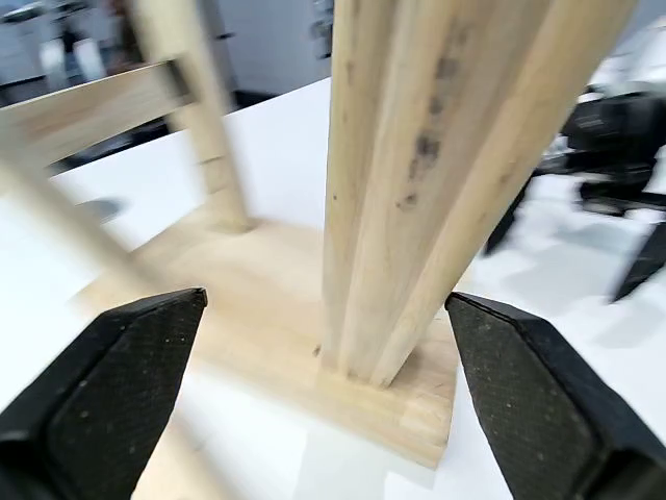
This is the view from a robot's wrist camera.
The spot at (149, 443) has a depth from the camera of 0.07 meters.
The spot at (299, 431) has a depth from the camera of 0.16 meters.
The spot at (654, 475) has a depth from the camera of 0.06 meters.
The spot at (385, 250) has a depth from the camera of 0.09 meters.
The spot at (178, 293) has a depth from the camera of 0.09 meters.
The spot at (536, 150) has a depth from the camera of 0.07 meters.
